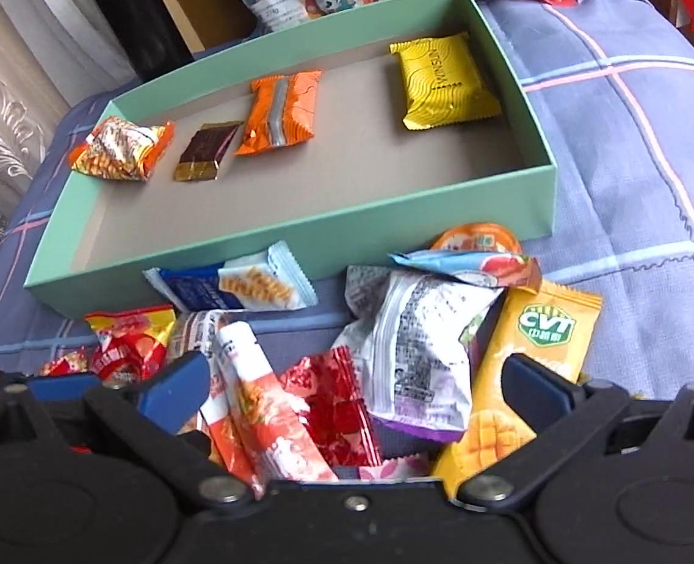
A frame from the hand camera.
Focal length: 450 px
<question>Please estimate how far the checked blue cloth seen at [672, 161] lies from the point at [455, 92]. A rough figure will do.</question>
<answer>Approximately 6 in.</answer>
<question>How far back from the checked blue cloth seen at [672, 161] is the point at [455, 92] along the optical axis? A rough figure will do.</question>
<answer>Approximately 2 in.</answer>
<question>Which of the two, the point at [326, 448] or the point at [444, 247], is further from the camera?</question>
<answer>The point at [444, 247].</answer>
<question>What depth would a depth sensor at the camera report for the point at [631, 226]? A rough figure will do.</question>
<answer>Approximately 9 in.</answer>
<question>Of the point at [300, 544] and the point at [397, 284], which one is farther from the camera?</question>
<answer>The point at [397, 284].</answer>
<question>How far into the scene is the point at [495, 444], counting from the camera? A rough figure will do.</question>
<answer>Approximately 7 in.</answer>
